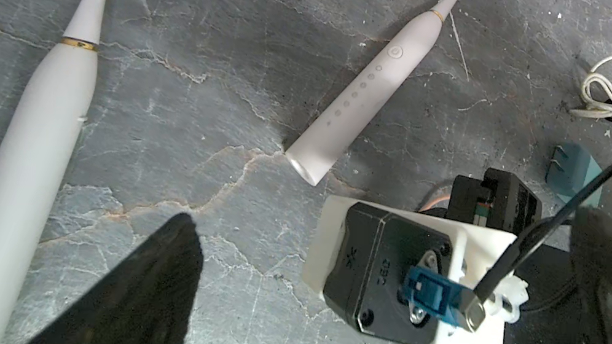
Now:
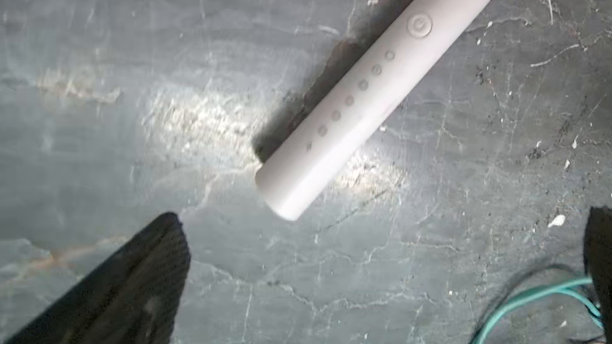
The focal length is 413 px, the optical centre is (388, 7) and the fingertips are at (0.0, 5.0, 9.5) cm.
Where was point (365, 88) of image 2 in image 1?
[364, 87]
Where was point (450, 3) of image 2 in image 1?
[411, 42]
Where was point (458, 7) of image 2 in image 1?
[416, 45]
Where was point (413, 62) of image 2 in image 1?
[392, 74]
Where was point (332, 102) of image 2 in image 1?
[342, 98]
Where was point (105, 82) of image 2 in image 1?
[199, 68]
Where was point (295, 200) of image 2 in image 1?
[314, 170]
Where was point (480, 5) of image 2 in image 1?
[428, 46]
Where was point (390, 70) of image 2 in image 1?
[379, 77]
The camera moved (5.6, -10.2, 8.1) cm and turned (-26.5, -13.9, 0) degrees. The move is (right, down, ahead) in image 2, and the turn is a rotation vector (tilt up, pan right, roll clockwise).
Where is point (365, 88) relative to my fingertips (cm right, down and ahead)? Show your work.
In image 1: (364, 87)
Lens distortion: small
Corrected for the turn = (364, 87) rotated by (26.5, 13.9, 0) degrees = (468, -109)
Disparity in y = -109 - 88 = -197 px
Pixels from centre = -109 - 7 = -116 px
Depth = (focal length * move down - pixels from centre * move ahead) / disparity = (413 * (-10.2) - (-116) * 8.1) / (-197) = (-4212.6 - (-939.6)) / (-197) = -3273 / (-197) = 16.6 cm
Right of the camera ≈ -0.9 cm
Down from the camera ≈ 3.1 cm
From the fingertips = (right, down, depth) - fingertips = (-0.9, 3.1, 16.6) - (0.0, 5.0, 9.5) = (-0.9, -1.9, 7.1) cm
Would the fingertips close on that exact spot? no
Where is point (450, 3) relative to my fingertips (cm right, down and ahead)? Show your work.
In image 1: (411, 42)
Lens distortion: small
Corrected for the turn = (411, 42) rotated by (26.5, 13.9, 0) degrees = (523, -161)
Disparity in y = -161 - 3 = -164 px
Pixels from centre = -161 - 7 = -168 px
Depth = (focal length * move down - pixels from centre * move ahead) / disparity = (413 * (-10.2) - (-168) * 8.1) / (-164) = (-4212.6 - (-1360.8)) / (-164) = -2851.8 / (-164) = 17.4 cm
Right of the camera = (x - centre x) * depth / focal length = (450 - 388) * 17.4 / 413 = 2.6 cm
Down from the camera = (y - centre y) * depth / focal length = (3 - 7) * 17.4 / 413 = -0.2 cm
From the fingertips = (right, down, depth) - fingertips = (2.6, -0.2, 17.4) - (0.0, 5.0, 9.5) = (2.6, -5.2, 7.9) cm
Would the fingertips close on that exact spot? no
